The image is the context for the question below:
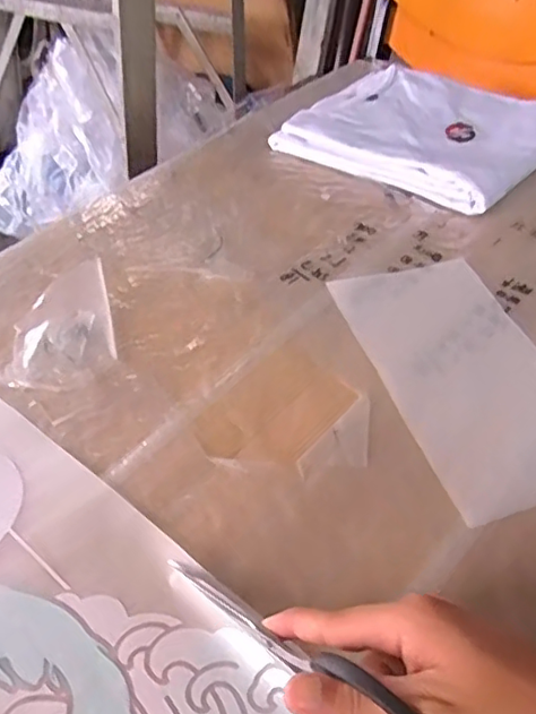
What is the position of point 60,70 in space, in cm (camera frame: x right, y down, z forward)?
(-40.2, -54.5, 135.8)

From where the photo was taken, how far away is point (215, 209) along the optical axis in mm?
647

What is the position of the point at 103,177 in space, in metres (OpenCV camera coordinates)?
(-0.311, -0.333, 1.294)

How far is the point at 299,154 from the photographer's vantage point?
720 millimetres

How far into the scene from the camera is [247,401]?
45.4 cm

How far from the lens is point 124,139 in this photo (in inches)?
48.23

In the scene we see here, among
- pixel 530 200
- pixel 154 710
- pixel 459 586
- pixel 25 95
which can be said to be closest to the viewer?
pixel 154 710

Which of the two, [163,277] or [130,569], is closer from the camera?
[130,569]

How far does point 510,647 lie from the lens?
0.241 metres

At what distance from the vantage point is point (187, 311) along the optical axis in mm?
531

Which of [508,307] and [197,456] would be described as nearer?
[197,456]

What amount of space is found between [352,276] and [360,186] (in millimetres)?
143

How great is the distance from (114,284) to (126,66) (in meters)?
0.776

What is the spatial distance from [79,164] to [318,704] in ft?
4.341

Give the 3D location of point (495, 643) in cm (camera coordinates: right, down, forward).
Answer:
(9.4, 11.7, 24.2)

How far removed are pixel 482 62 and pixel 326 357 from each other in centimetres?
103.5

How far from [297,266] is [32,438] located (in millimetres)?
268

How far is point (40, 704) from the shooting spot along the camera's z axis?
306 mm

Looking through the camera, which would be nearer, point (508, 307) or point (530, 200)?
point (508, 307)

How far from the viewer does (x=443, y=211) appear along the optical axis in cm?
62.5

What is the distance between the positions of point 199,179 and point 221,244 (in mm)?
130

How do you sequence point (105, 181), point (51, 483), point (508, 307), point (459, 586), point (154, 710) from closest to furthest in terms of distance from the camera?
point (154, 710)
point (459, 586)
point (51, 483)
point (508, 307)
point (105, 181)

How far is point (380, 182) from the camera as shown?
664 mm
